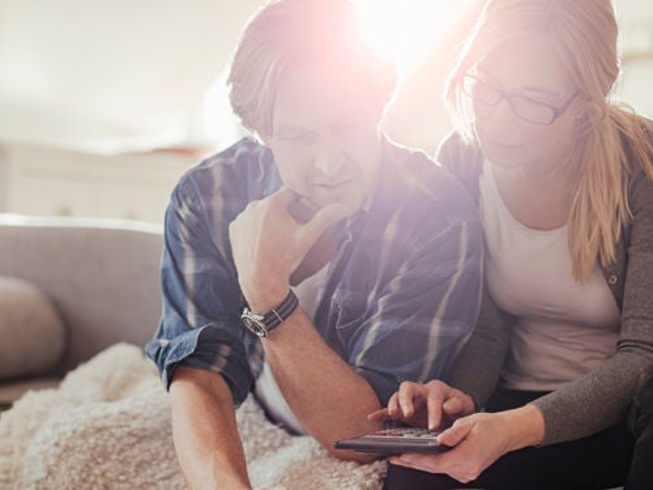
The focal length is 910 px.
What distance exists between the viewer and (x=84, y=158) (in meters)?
2.87

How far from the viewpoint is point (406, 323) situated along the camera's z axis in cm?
106

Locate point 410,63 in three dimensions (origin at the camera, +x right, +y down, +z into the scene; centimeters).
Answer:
(29, -63, 318)

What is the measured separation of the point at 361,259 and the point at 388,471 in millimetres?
256

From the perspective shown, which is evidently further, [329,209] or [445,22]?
[445,22]

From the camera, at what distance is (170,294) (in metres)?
1.11

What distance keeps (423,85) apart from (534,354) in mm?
2183

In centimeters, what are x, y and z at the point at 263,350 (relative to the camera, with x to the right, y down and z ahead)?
(-8, 14, 118)

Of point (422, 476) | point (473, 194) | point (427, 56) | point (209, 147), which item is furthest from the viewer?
point (209, 147)

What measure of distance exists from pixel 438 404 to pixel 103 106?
2.72 m

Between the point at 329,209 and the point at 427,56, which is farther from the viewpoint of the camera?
the point at 427,56

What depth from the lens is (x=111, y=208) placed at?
9.91 ft

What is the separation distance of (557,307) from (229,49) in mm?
2367

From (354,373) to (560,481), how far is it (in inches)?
10.6

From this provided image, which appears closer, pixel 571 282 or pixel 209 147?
pixel 571 282

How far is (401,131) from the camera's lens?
335cm

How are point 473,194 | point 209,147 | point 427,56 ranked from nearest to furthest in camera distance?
point 473,194 → point 427,56 → point 209,147

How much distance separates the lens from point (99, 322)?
6.28 feet

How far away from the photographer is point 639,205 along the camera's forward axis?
42.8 inches

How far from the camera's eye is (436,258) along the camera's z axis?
1.09 metres

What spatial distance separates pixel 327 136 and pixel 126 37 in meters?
2.20

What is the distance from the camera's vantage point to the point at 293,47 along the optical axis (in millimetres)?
1023

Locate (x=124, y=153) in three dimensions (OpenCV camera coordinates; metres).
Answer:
(-0.70, -0.32, 3.17)
